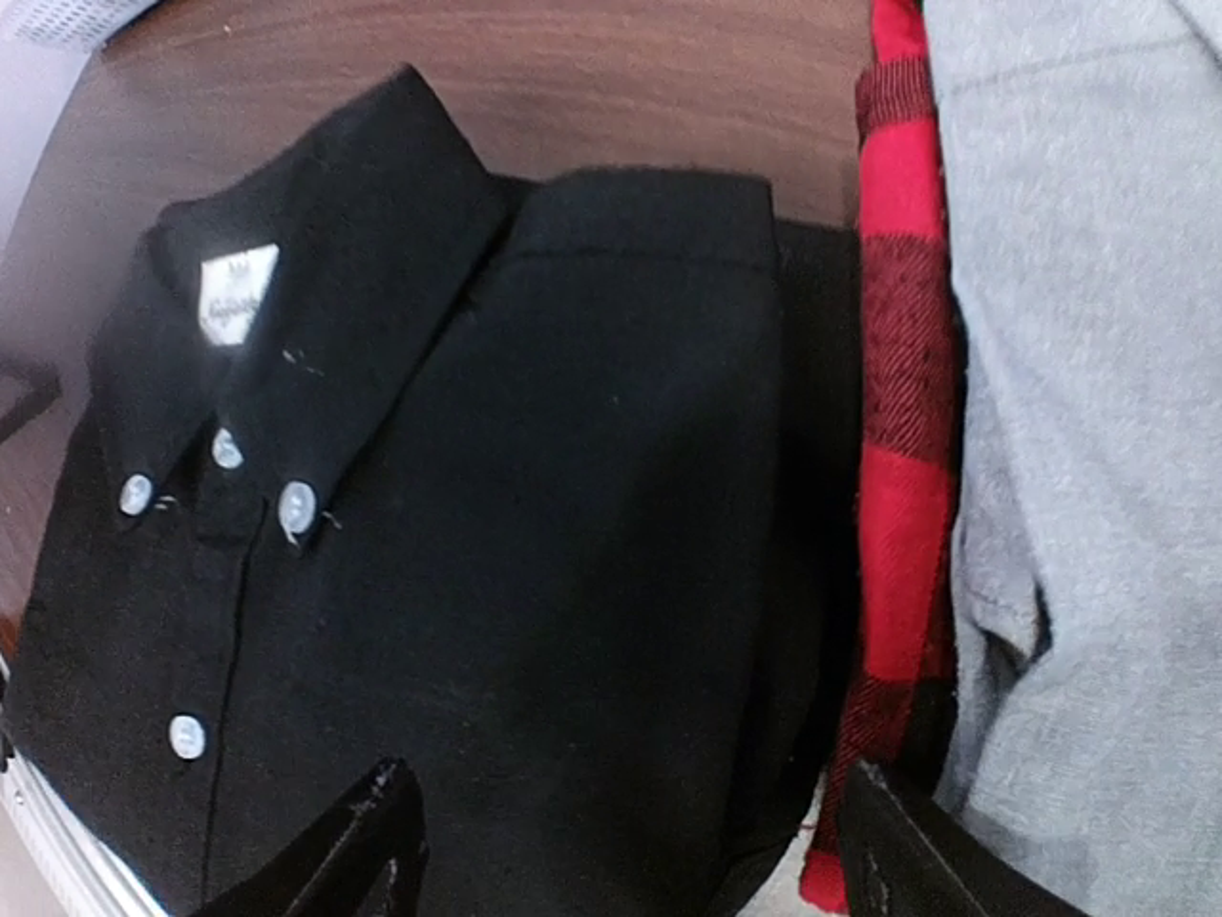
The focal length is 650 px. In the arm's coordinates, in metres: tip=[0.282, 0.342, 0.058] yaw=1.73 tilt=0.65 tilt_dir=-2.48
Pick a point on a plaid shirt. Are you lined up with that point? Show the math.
Plaid shirt: at (898, 721)
Going straight down, the gripper lands at: (643, 788)
Gap right in the image ≈ 0.042 m
Gap up in the image ≈ 0.008 m
Image right, in the arm's axes = (cos(yaw), sin(yaw)) = (cos(1.73), sin(1.73)) = (-0.159, 0.987)
Image up, in the arm's axes = (-sin(yaw), cos(yaw)) = (-0.987, -0.159)
Move = gap right × image right + gap up × image up = 0.042 × (-0.159, 0.987) + 0.008 × (-0.987, -0.159) = (-0.015, 0.040) m
Target = tip + move = (0.282, 0.342) + (-0.015, 0.040) = (0.267, 0.382) m
Distance to move = √((-0.015)² + 0.040²) = 0.043 m
Lined up (within 0.02 m)? 0.043 ≥ 0.02, so no
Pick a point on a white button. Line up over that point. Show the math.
White button: at (188, 740)
Going straight down, the gripper lands at: (643, 788)
Gap right in the image ≈ -0.121 m
Gap up in the image ≈ -0.012 m (measured in the arm's xy plane; from this camera angle, the point appears above the landing spot)
Image right, in the arm's axes = (cos(yaw), sin(yaw)) = (cos(1.73), sin(1.73)) = (-0.159, 0.987)
Image up, in the arm's axes = (-sin(yaw), cos(yaw)) = (-0.987, -0.159)
Move = gap right × image right + gap up × image up = -0.121 × (-0.159, 0.987) + (-0.012) × (-0.987, -0.159) = (0.031, -0.118) m
Target = tip + move = (0.282, 0.342) + (0.031, -0.118) = (0.313, 0.224) m
Distance to move = √(0.031² + (-0.118)²) = 0.122 m
Lined up to begin with (within 0.02 m)? 0.122 ≥ 0.02, so no
